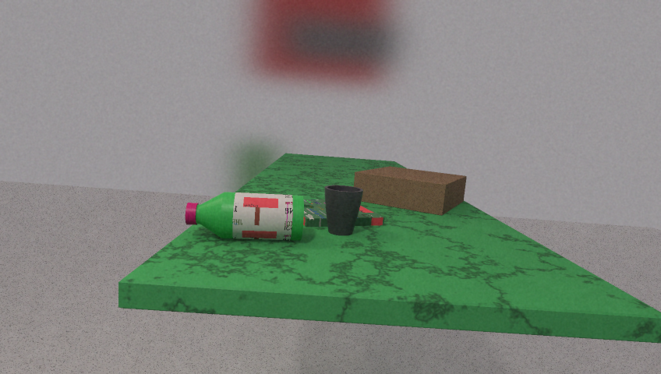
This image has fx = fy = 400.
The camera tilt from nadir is 81 deg.
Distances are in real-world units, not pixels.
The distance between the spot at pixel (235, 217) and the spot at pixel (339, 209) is 15.6 centimeters.
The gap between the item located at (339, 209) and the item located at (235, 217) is 4.1 centimeters.
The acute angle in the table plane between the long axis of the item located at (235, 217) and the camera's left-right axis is 9 deg.
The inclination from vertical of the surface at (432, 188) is 0 deg.
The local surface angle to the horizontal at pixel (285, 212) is 64 deg.
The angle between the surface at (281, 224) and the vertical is 3 deg.
